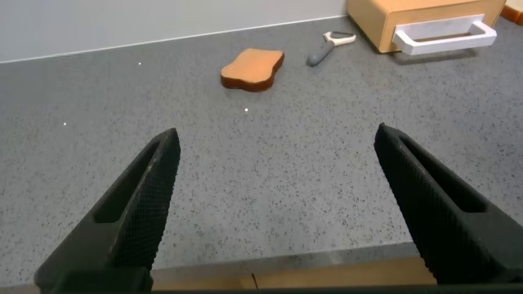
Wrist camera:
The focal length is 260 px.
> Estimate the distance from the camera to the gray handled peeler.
53.5 centimeters.
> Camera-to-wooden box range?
45.3 centimeters.
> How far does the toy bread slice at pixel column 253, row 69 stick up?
2.2 centimeters.
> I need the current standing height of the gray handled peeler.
1.8 centimeters.
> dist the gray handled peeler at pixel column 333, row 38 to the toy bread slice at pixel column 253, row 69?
19.4 centimeters.
